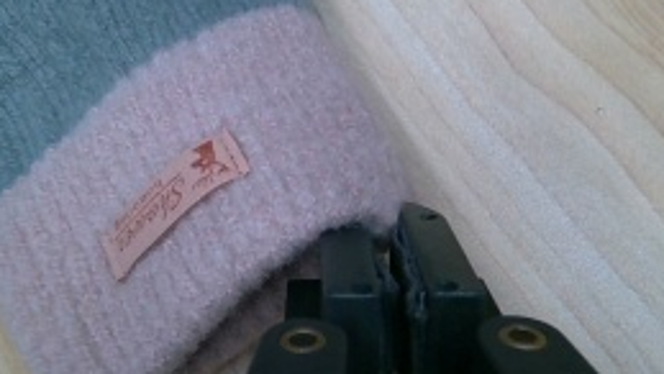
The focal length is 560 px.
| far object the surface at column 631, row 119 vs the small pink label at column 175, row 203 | surface at column 631, row 119 |
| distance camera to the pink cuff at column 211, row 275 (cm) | 9.5 |
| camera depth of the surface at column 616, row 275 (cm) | 13.4 |
